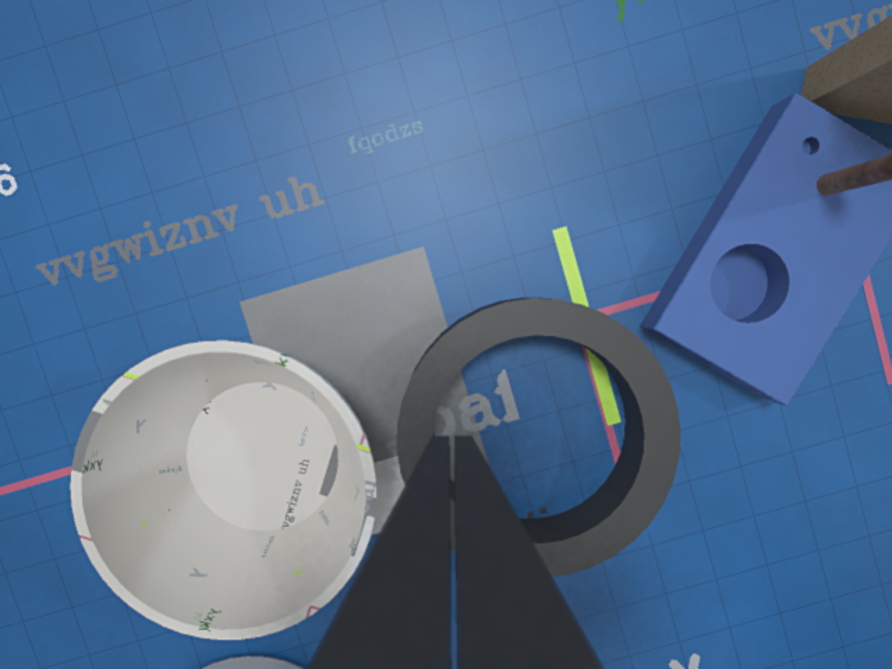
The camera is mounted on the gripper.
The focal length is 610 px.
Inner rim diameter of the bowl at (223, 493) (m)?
0.091 meters.
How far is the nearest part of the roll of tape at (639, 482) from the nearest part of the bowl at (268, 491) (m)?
0.011 meters.
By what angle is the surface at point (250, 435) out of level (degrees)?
0°.
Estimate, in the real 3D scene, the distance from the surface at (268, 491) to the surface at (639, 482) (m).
0.141 meters.
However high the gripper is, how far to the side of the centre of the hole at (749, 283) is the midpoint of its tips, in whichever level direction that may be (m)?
0.117 meters.
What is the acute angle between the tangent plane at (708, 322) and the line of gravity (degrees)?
90°.
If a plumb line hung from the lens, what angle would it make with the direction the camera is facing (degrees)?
4°.
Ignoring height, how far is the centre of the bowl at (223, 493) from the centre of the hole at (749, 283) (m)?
0.194 meters.
